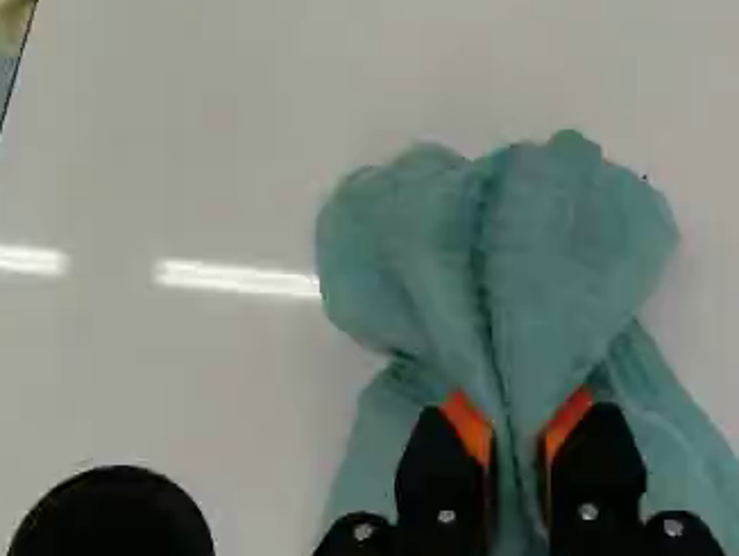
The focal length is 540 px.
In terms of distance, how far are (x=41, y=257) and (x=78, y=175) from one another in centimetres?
4.1

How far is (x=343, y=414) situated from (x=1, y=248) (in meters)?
0.181

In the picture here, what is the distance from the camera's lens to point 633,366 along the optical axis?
18.4 cm

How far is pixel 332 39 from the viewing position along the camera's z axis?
28.4 centimetres

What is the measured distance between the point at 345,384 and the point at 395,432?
2.12 inches

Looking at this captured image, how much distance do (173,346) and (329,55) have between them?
0.506 feet

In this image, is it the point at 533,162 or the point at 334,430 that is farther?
the point at 334,430

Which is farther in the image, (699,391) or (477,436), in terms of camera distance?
(699,391)

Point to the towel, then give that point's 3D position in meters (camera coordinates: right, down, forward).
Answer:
(549, 255), at (0.060, -0.008, 0.175)

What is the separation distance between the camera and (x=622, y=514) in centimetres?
11.8

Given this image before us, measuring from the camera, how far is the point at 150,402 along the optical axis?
26.2 centimetres

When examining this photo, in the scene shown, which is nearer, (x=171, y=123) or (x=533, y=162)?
(x=533, y=162)

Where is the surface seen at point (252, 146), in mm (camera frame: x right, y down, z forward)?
(-52, -62, 280)

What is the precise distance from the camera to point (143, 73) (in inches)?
11.97

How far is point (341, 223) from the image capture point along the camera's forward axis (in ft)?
0.718

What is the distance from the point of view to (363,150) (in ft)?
0.872

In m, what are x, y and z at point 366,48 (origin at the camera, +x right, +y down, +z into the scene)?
(0.000, -0.112, 0.279)

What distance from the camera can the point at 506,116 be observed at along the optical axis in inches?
9.94
